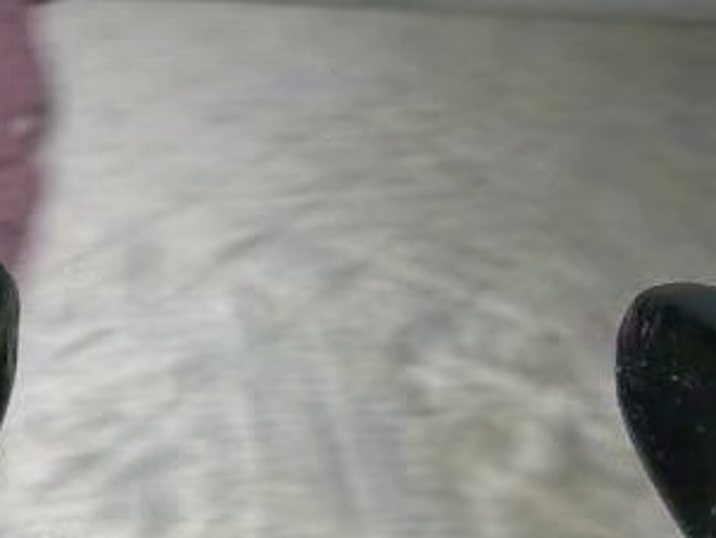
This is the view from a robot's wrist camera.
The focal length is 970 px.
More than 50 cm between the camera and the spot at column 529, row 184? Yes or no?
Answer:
yes
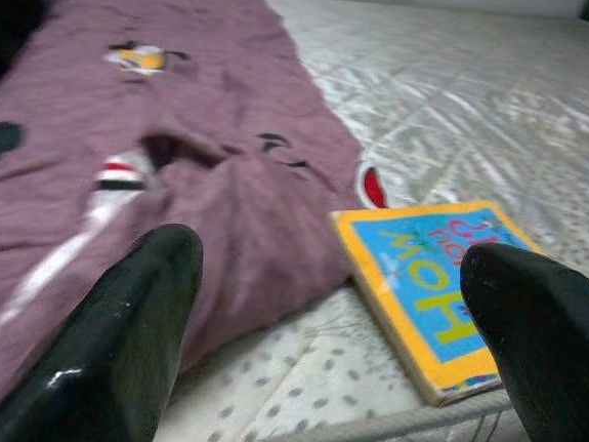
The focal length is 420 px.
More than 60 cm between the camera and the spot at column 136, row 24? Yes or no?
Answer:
yes
